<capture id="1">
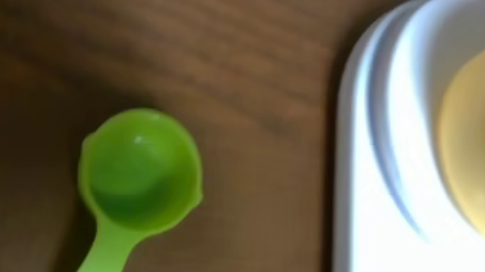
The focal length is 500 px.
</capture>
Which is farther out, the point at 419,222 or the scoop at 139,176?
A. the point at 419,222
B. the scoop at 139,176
A
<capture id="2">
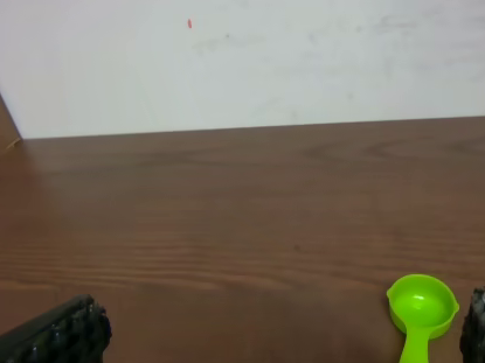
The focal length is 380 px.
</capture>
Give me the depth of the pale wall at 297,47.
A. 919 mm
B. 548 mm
B
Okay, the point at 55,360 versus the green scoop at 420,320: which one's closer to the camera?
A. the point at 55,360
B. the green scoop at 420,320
A
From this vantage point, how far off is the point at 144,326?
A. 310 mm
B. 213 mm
A
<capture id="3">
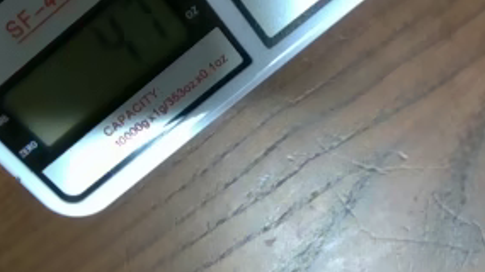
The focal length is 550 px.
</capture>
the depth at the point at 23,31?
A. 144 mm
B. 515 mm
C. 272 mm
A
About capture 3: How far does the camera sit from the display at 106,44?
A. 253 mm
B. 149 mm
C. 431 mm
B
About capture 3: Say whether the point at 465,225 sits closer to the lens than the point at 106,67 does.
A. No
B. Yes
A
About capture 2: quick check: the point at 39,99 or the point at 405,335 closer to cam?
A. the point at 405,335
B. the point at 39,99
A
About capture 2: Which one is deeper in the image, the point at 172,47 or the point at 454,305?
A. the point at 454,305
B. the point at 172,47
B
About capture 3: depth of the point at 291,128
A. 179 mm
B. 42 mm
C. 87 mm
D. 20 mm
A
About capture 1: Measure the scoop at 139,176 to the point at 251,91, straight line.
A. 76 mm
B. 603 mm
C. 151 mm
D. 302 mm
A
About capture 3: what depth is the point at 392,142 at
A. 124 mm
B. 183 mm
B
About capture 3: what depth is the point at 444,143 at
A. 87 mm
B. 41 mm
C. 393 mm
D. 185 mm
D
